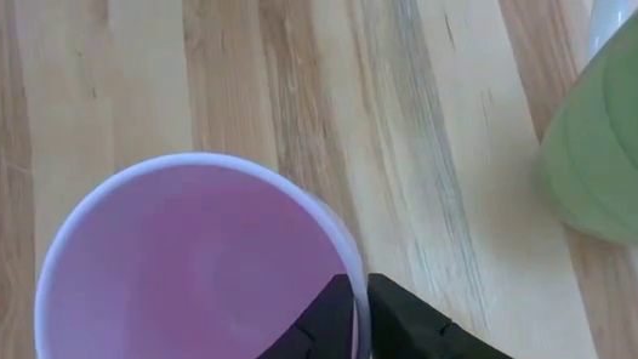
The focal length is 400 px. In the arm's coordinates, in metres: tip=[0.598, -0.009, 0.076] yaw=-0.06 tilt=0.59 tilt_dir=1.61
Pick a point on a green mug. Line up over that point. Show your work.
Green mug: pixel (621, 171)
Spot straight below the gripper: (352, 296)
Error right in the image ≈ 0.084 m
Error up in the image ≈ 0.036 m
Image right, in the arm's axes = (cos(yaw), sin(yaw)) = (cos(-0.06), sin(-0.06)) = (0.998, -0.060)
Image up, in the arm's axes = (-sin(yaw), cos(yaw)) = (0.060, 0.998)
Move = error right × image right + error up × image up = 0.084 × (0.998, -0.060) + 0.036 × (0.060, 0.998) = (0.086, 0.031) m
New position = tip + move = (0.598, -0.009) + (0.086, 0.031) = (0.684, 0.022) m
Distance to move = √(0.086² + 0.031²) = 0.091 m
Lined up already (within 0.02 m)? 0.091 ≥ 0.02, so no
